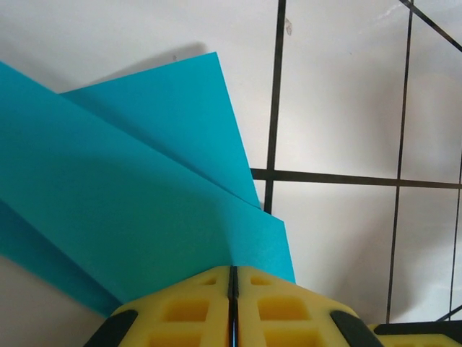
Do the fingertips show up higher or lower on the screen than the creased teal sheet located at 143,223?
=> lower
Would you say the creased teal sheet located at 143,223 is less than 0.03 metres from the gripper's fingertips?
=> no
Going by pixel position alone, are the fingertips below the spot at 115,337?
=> no
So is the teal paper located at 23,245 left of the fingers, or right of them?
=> left
